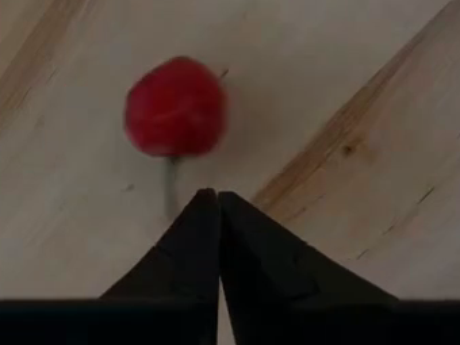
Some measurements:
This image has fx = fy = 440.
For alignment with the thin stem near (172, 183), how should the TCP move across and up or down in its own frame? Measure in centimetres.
left: 1.2 / up: 0.1

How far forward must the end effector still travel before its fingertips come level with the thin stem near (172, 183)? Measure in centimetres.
1.7

